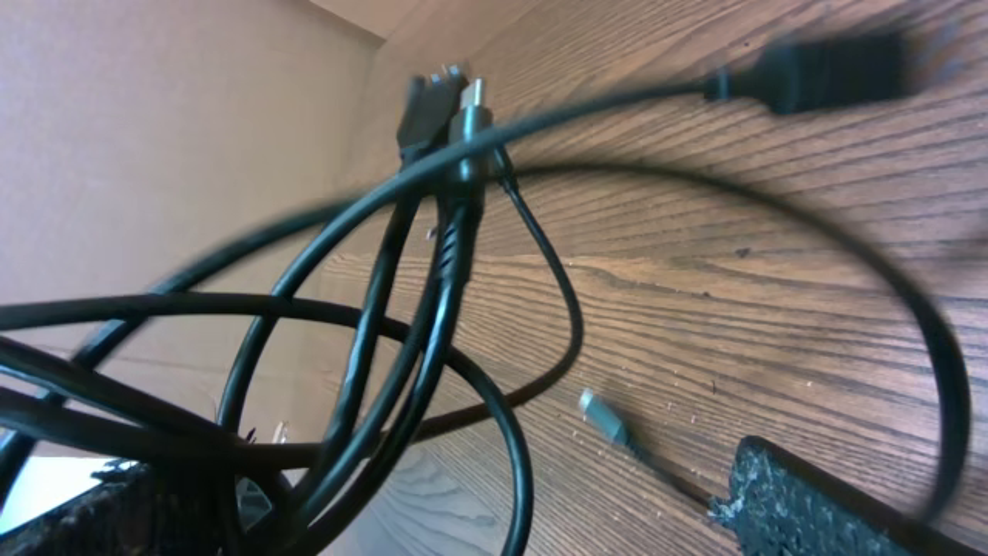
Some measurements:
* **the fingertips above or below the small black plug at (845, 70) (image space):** Below.
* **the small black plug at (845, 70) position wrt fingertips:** Right 13.0 centimeters; up 6.4 centimeters; forward 12.6 centimeters.
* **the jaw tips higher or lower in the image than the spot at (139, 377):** Lower.
